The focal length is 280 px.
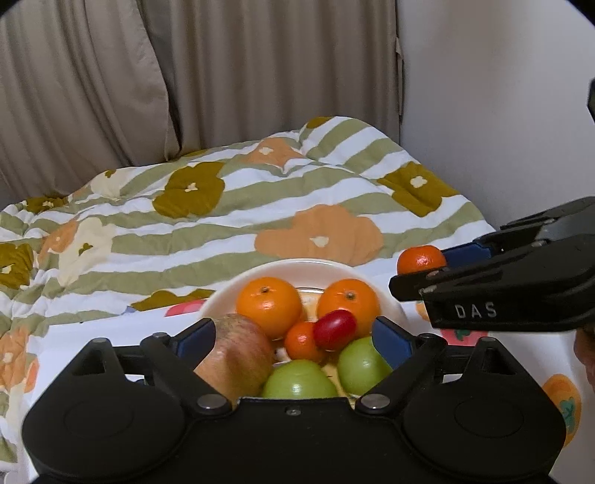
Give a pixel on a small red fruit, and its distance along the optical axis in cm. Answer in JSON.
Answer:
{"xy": [335, 330], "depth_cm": 19.7}

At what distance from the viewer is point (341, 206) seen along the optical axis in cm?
67.6

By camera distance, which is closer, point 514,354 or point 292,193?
point 514,354

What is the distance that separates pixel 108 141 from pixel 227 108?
1.835 feet

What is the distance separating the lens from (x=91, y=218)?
752 millimetres

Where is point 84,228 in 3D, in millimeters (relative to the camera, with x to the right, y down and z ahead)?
(-691, -100, 725)

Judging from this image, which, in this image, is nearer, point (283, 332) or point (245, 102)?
point (283, 332)

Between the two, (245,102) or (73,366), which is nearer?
(73,366)

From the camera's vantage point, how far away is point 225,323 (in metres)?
0.192

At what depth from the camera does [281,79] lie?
39.37 inches

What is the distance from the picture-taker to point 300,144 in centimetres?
103.6

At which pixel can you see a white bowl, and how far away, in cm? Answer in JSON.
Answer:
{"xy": [298, 266], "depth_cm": 28.5}

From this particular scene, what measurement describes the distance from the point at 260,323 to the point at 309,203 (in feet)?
1.675

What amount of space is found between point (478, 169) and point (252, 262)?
2.700ft

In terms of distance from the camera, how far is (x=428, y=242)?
561 mm

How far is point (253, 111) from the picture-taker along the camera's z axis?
1.077 metres

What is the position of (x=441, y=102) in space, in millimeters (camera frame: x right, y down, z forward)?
(571, -602, 833)

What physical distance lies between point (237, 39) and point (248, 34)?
0.158 feet

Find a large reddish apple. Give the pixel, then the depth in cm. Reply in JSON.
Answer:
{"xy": [238, 361], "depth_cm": 17.5}

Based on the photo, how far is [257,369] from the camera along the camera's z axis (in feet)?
0.591
